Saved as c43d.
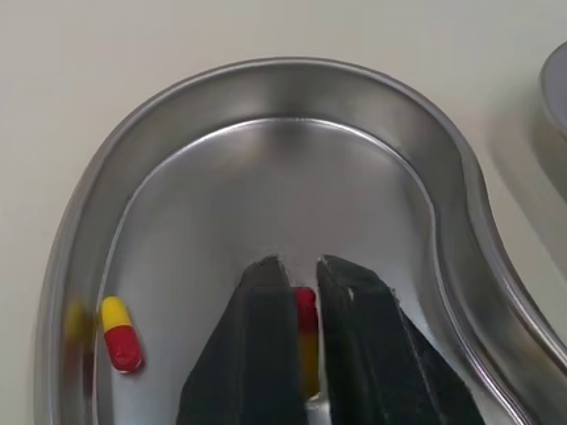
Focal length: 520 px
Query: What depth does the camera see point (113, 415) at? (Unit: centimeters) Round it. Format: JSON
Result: {"result_cm": 12}
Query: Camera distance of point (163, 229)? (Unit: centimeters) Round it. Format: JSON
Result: {"result_cm": 15}
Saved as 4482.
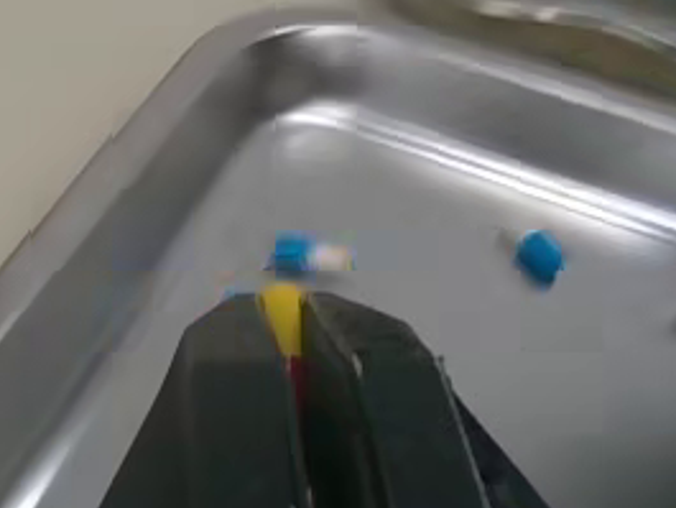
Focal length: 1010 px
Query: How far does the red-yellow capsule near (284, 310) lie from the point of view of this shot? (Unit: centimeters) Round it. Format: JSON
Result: {"result_cm": 9}
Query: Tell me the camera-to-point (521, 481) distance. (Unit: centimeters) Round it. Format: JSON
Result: {"result_cm": 7}
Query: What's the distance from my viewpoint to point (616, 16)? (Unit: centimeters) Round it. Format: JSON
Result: {"result_cm": 37}
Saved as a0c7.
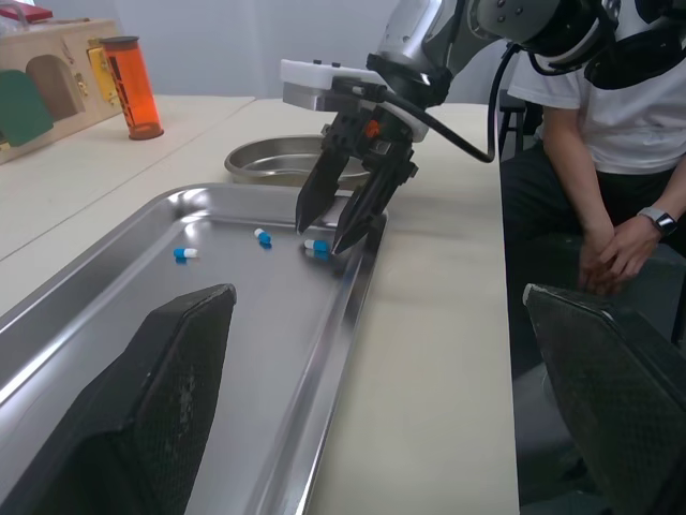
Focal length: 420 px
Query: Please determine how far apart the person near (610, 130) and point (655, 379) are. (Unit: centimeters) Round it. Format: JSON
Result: {"result_cm": 98}
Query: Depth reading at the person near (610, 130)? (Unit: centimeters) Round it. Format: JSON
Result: {"result_cm": 86}
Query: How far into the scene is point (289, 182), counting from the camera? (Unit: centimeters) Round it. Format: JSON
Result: {"result_cm": 40}
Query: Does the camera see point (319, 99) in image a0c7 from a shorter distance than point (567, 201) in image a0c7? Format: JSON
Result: {"result": true}
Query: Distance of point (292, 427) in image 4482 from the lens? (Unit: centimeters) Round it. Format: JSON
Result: {"result_cm": 7}
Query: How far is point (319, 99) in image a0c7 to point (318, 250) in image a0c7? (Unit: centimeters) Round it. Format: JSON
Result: {"result_cm": 12}
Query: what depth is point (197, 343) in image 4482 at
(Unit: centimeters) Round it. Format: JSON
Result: {"result_cm": 8}
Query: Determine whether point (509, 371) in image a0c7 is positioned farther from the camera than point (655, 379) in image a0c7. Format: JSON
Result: {"result": true}
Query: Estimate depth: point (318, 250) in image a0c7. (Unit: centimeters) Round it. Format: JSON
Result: {"result_cm": 33}
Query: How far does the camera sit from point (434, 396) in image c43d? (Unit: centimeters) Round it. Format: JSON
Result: {"result_cm": 6}
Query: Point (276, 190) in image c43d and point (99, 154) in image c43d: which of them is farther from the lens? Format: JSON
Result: {"result": "point (276, 190) in image c43d"}
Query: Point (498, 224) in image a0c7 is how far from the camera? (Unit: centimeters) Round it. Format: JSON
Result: {"result_cm": 36}
